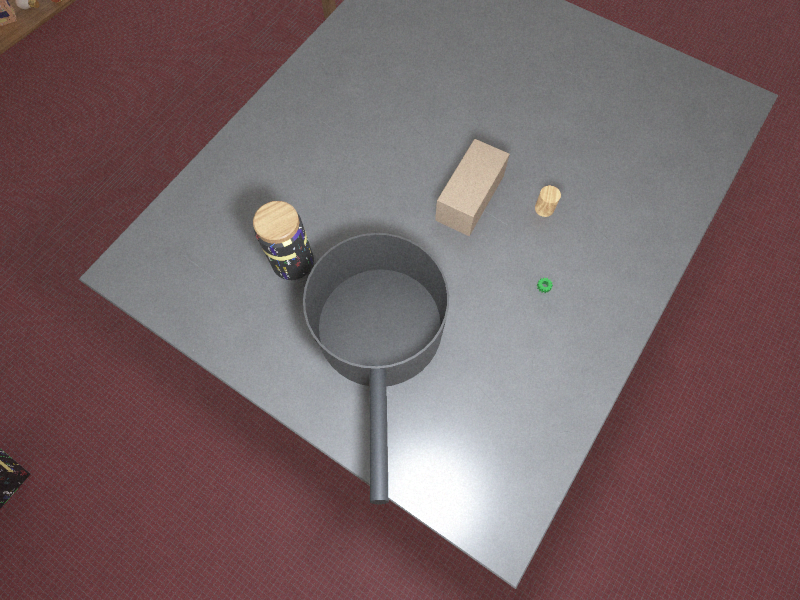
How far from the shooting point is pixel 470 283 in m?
0.92

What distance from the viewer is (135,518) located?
1.49 metres

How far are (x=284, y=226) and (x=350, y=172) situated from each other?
24.2cm

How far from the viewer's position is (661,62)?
42.56 inches

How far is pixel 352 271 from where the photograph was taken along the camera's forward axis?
905 millimetres

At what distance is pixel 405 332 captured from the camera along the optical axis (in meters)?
0.88

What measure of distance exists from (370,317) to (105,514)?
107.8 centimetres

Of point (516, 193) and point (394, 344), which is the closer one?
point (394, 344)

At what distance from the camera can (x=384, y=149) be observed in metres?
1.01

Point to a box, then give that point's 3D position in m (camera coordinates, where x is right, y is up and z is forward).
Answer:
(471, 187), at (0.113, 0.178, 0.908)

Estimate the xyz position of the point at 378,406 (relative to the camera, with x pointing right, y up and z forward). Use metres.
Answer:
(-0.027, -0.133, 0.719)

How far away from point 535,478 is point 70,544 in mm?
1283

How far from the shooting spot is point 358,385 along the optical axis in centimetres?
85.6

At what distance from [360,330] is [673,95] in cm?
72.1

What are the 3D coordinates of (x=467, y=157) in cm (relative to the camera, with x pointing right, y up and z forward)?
(10.9, 23.0, 92.9)

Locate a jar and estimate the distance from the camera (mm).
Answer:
(283, 240), 802 mm

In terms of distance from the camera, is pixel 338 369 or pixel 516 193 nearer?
pixel 338 369

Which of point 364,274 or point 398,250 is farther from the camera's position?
point 364,274

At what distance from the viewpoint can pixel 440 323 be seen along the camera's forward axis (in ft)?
2.91
